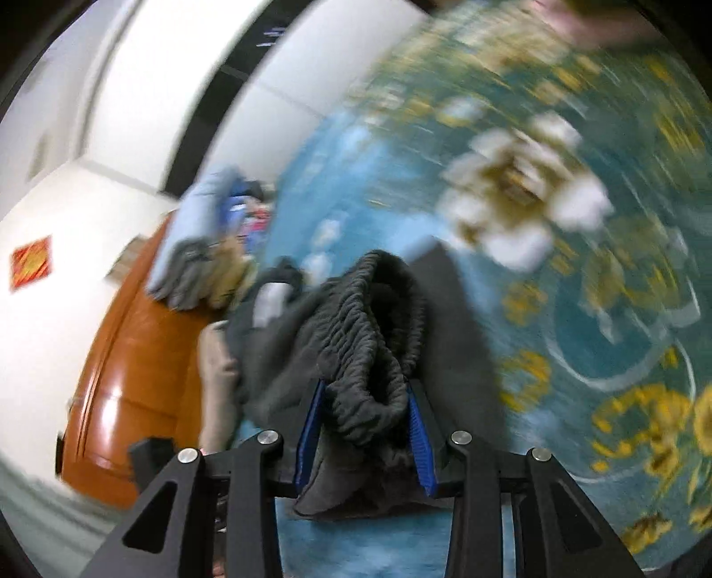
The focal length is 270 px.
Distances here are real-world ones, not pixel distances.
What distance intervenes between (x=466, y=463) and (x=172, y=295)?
130.9cm

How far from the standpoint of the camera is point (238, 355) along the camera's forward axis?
46.2 centimetres

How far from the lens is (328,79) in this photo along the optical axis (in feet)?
4.018

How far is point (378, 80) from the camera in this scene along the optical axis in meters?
0.673

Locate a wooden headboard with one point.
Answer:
(125,378)

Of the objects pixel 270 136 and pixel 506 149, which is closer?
pixel 506 149

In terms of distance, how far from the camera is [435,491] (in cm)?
6.1

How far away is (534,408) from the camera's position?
117mm

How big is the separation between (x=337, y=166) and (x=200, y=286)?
2.759 ft

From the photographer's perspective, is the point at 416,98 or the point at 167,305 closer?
the point at 416,98

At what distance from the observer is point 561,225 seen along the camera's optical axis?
12.7cm

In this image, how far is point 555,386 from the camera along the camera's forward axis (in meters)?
0.111

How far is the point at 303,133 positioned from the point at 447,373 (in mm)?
1866

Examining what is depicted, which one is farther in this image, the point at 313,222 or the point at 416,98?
the point at 313,222

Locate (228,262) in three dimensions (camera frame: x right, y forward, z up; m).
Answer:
(-0.559, 1.051, 0.215)

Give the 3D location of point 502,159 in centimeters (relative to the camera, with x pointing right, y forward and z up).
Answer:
(11.9, 18.1, 13.0)

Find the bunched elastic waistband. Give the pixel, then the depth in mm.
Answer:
[374,338], 125 mm

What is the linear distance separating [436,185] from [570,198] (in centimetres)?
14.7

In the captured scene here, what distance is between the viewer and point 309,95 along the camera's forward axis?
129.7 centimetres
